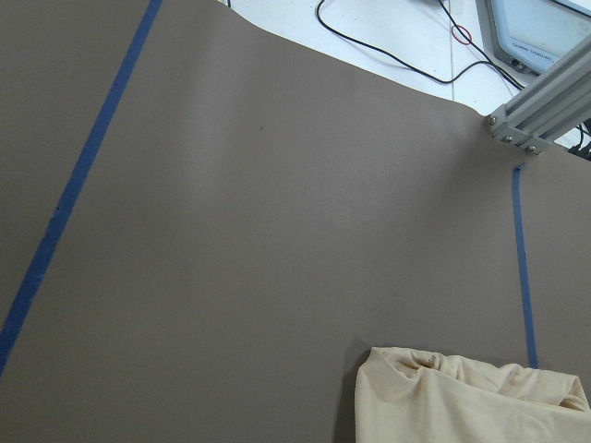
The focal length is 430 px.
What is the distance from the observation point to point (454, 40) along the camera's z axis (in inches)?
27.99

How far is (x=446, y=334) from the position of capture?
1.168 feet

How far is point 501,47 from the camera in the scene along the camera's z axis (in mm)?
714

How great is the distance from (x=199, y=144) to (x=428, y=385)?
0.260 meters

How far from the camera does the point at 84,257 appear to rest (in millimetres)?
284

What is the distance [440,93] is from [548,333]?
388 mm

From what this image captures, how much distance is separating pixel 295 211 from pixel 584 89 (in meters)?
0.293

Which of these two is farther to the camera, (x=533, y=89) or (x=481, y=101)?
(x=481, y=101)

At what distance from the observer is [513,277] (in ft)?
1.329

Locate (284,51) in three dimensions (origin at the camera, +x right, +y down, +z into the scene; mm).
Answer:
(-11, -169, 419)

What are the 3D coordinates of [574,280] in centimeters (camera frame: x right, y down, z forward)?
(28.1, 5.7, 43.2)

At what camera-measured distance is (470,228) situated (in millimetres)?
411

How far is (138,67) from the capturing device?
13.99 inches

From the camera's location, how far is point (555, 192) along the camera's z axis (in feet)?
1.557

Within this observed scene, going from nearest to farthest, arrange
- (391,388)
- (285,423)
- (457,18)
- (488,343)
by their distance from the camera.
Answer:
(285,423), (391,388), (488,343), (457,18)

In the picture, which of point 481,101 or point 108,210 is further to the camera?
point 481,101

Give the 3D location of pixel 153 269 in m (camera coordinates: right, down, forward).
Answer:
(-0.098, 0.031, 0.296)

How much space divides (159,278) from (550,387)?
33.2cm

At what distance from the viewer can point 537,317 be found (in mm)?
396

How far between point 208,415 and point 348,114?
11.37 inches

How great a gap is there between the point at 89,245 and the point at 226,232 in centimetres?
9.4

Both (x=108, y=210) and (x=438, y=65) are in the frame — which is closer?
(x=108, y=210)

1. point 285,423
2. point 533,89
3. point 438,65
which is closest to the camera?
point 285,423
